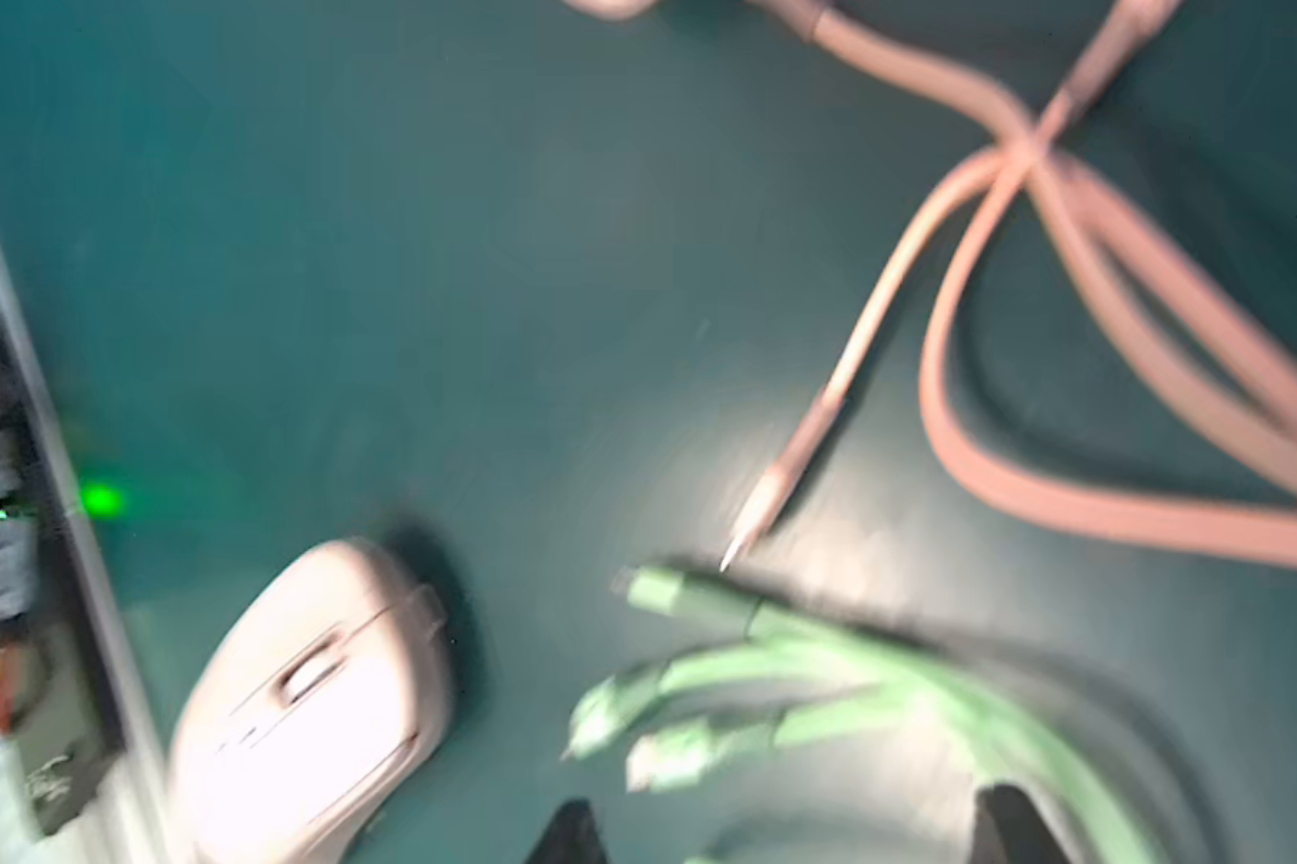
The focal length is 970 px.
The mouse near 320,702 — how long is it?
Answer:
90 mm
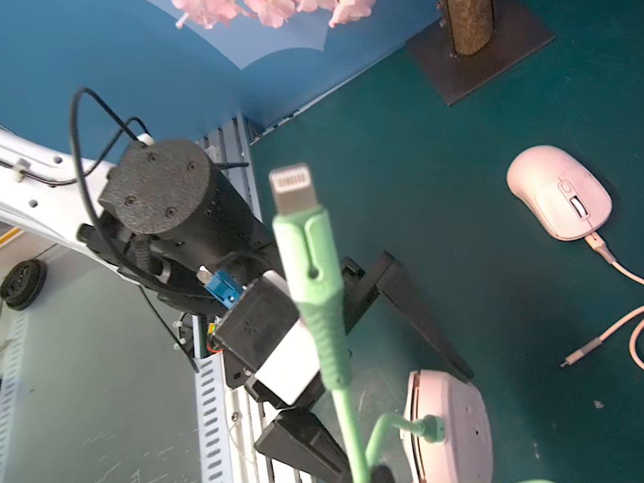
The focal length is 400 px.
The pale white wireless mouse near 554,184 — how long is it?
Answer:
101 mm
